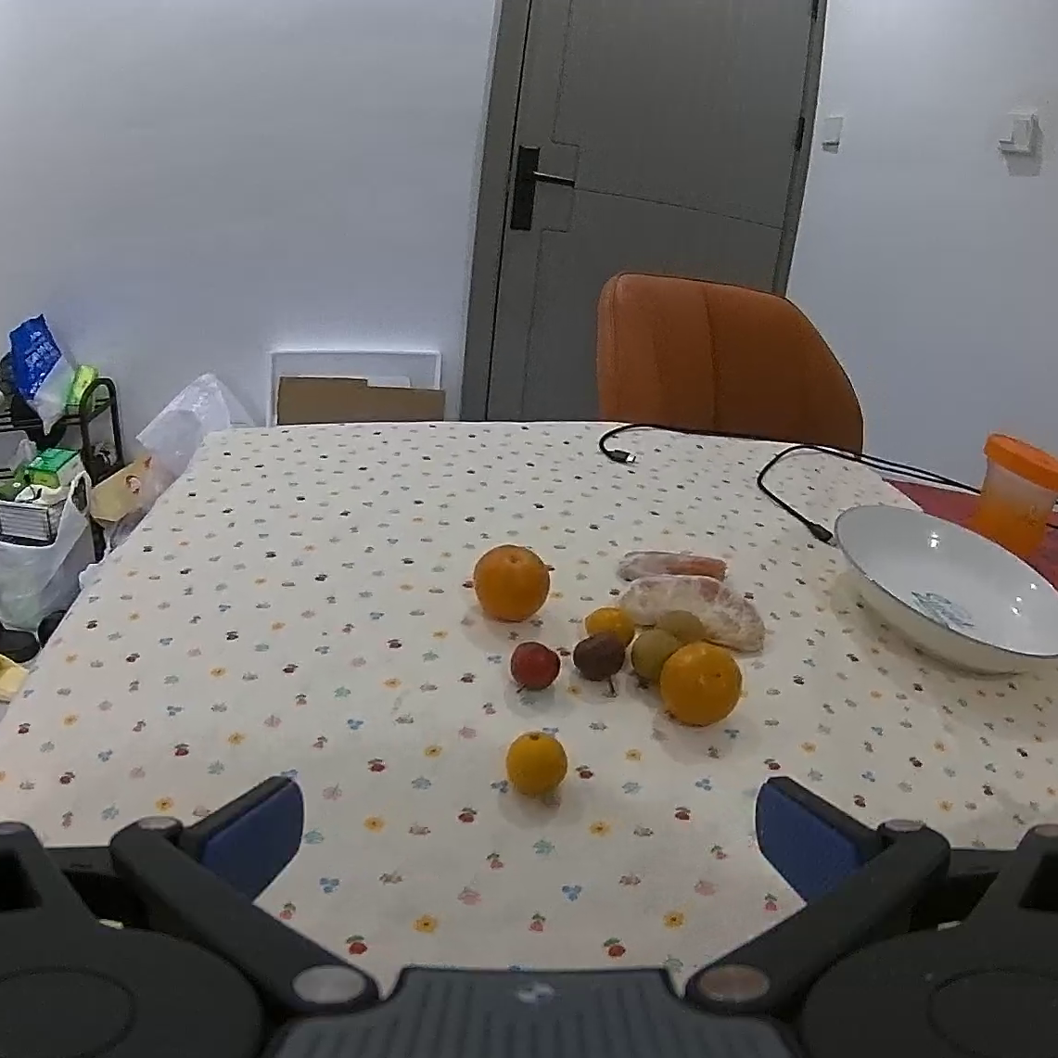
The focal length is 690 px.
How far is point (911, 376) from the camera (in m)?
1.279
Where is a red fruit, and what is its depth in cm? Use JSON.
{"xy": [532, 663], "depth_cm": 32.9}
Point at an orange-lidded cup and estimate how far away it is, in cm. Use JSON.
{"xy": [1027, 478], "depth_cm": 52.4}
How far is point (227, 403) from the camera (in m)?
1.558
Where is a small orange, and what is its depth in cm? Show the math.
Pixel: (703, 675)
Edge pixels: (658, 683), (741, 683)
Apparent size = 741 − 658 = 83 px
Actual size ≈ 4.0 cm
Depth = focal length × actual size / apparent size = 690 × 4.0 / 83 = 33.3 cm
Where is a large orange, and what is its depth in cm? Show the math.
Pixel: (512, 579)
Edge pixels: (473, 583), (549, 583)
Apparent size = 549 − 473 = 76 px
Actual size ≈ 4.1 cm
Depth = focal length × actual size / apparent size = 690 × 4.1 / 76 = 37.2 cm
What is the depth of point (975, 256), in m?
1.008
